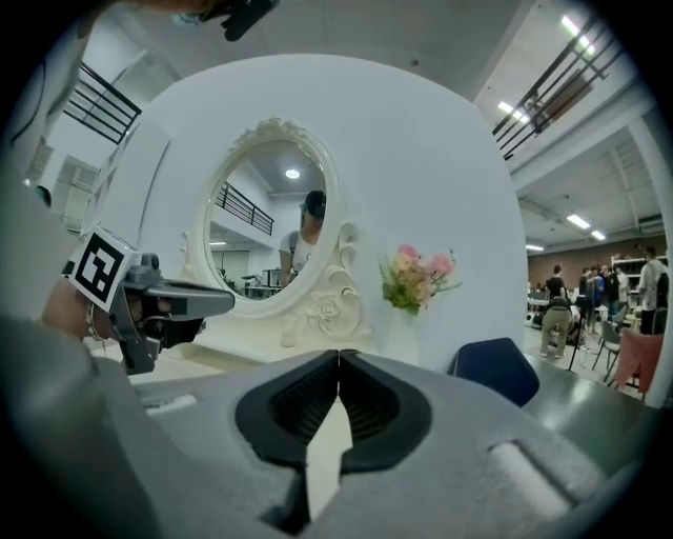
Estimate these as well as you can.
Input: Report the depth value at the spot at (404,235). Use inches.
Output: 16.8
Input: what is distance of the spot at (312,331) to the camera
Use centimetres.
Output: 41.4
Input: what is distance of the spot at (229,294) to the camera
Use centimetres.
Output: 18.1
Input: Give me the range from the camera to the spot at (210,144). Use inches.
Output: 17.9
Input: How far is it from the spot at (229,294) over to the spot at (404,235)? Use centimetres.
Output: 42.8
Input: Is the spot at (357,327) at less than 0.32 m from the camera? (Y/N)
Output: N
